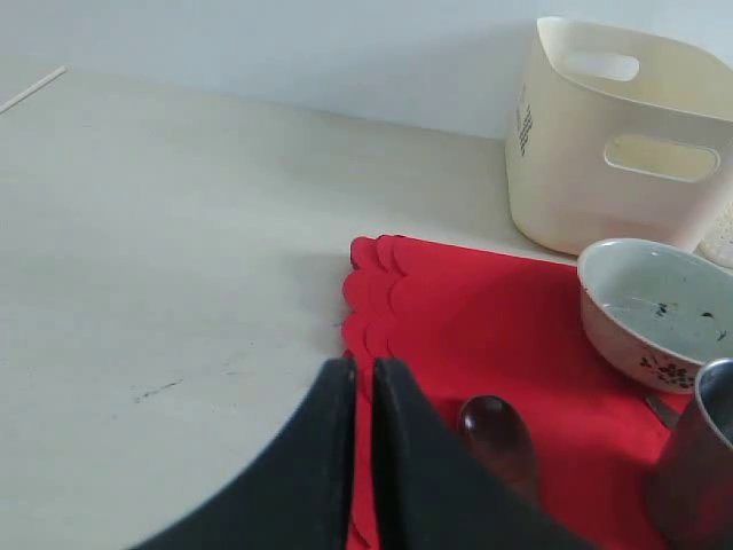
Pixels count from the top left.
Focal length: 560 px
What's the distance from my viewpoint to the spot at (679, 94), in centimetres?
~56.6 cm
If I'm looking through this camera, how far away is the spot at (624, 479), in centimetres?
~29.3 cm
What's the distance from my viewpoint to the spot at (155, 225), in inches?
~17.1 in
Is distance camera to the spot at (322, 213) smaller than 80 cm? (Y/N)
Y
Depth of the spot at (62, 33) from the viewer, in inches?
~25.2 in
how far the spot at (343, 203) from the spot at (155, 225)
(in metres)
~0.157 m
